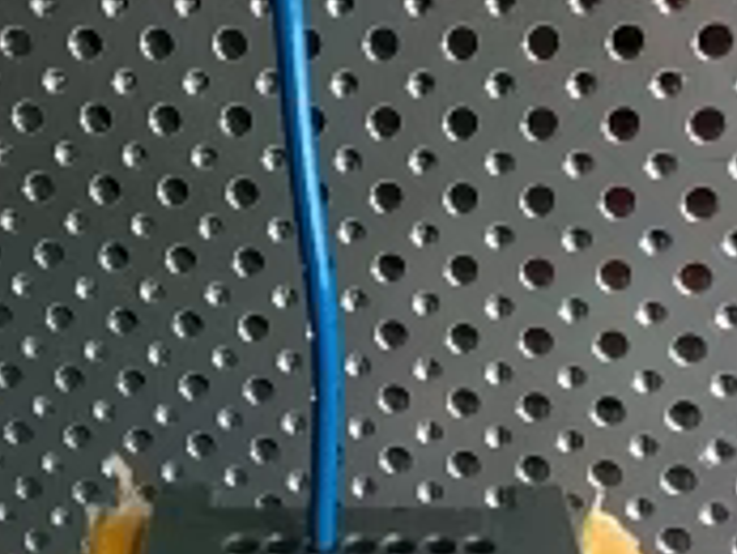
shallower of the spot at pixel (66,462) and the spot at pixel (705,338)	the spot at pixel (705,338)
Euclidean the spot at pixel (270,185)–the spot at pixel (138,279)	5.1 cm
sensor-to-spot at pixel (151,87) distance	34.5 cm
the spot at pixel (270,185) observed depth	34.8 cm
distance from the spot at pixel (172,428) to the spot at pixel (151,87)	10.4 cm
